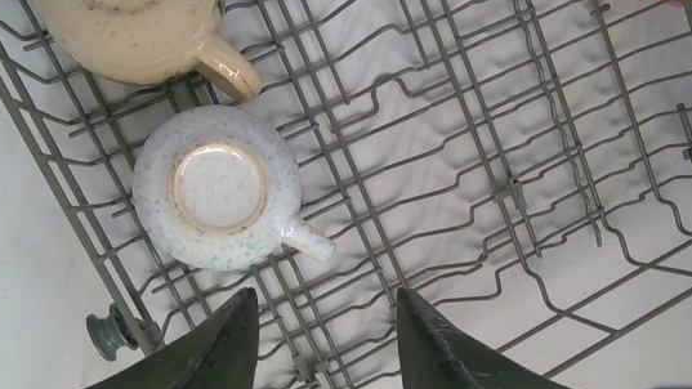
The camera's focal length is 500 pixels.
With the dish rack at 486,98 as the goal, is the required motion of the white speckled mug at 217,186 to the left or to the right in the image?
Right
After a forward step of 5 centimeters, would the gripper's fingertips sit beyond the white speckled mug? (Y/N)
N
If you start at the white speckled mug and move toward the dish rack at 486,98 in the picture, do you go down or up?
Up
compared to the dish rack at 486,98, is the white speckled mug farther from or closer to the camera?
Closer
